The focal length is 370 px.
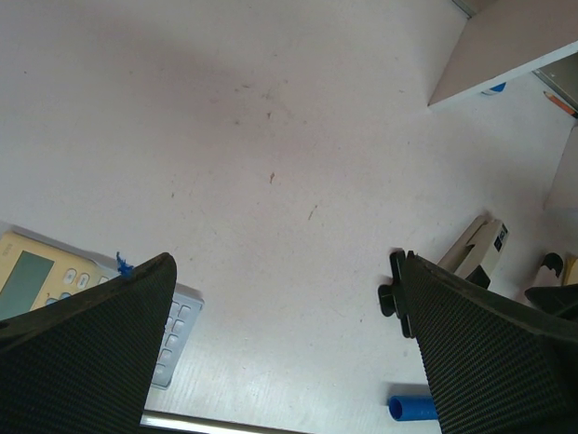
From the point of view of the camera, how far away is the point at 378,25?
42.3 centimetres

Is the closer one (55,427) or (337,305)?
(55,427)

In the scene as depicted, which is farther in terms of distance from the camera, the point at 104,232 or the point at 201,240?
the point at 201,240

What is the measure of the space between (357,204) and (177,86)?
21.9 centimetres

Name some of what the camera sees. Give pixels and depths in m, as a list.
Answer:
- calculator (32,278): 0.278 m

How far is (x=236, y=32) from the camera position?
359mm

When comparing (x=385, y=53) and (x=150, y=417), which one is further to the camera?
(x=385, y=53)

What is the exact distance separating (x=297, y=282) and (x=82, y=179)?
21.7cm

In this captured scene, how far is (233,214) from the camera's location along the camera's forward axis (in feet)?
1.154

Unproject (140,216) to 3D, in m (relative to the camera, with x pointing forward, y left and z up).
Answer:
(0.321, 0.130, 0.000)

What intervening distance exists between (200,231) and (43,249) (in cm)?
12.3

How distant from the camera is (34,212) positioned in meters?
0.292

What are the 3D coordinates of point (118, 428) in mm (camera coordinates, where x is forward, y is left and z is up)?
(102, 48, -59)

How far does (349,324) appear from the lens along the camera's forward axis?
0.395m

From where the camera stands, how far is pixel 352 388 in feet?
1.290

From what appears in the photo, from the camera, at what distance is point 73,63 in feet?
1.004

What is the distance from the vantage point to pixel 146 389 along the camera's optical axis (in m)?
0.122

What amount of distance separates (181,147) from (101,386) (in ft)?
0.887
